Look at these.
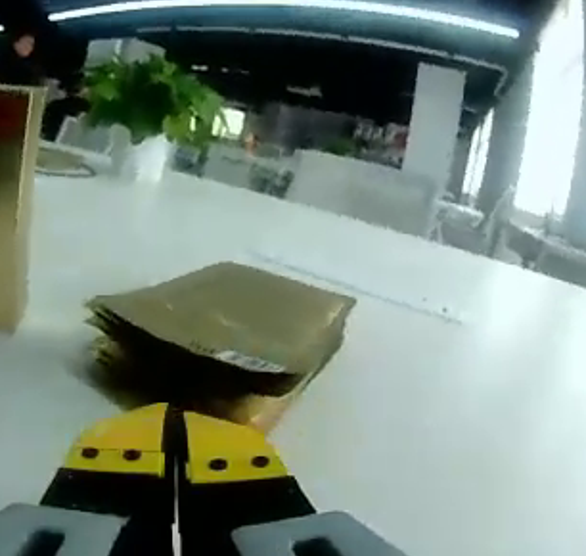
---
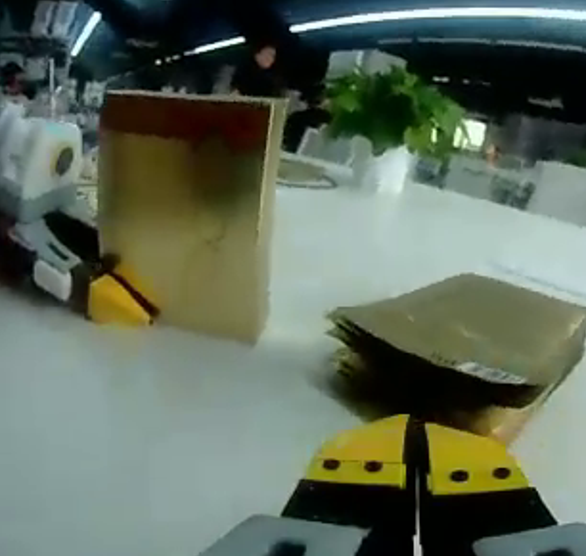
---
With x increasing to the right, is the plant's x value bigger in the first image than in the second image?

No

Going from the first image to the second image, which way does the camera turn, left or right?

Left

